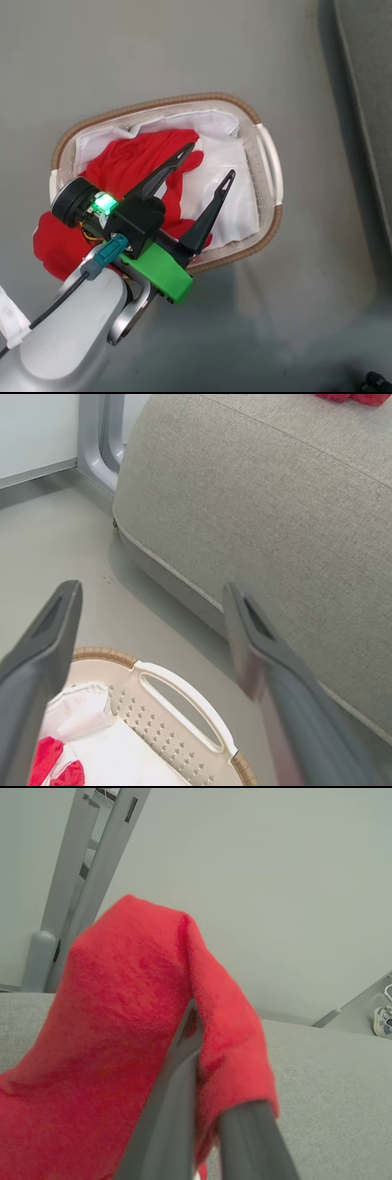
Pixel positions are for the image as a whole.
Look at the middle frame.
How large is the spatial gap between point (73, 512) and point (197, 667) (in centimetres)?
42.3

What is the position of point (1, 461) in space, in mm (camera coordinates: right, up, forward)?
(-345, 232, 578)

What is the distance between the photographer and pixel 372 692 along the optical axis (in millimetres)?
400

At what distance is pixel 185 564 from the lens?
1.587 feet

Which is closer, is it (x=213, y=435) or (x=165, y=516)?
(x=213, y=435)

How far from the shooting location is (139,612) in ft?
1.934

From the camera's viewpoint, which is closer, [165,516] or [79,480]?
[165,516]

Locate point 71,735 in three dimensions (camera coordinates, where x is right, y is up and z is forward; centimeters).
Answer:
(-13.6, -16.2, 36.6)

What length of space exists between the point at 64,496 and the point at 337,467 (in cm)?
58.2

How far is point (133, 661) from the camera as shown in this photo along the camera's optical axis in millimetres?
348

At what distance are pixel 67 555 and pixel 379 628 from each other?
50.7 centimetres

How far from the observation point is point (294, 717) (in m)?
0.073

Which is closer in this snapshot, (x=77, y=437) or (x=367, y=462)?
(x=367, y=462)

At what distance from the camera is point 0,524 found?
630mm

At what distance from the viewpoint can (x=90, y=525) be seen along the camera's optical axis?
0.703m

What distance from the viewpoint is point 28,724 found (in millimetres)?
65

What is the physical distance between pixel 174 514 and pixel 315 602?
0.201 meters

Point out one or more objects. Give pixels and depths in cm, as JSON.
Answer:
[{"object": "grey upright post", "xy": [90, 415], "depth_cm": 66.4}]
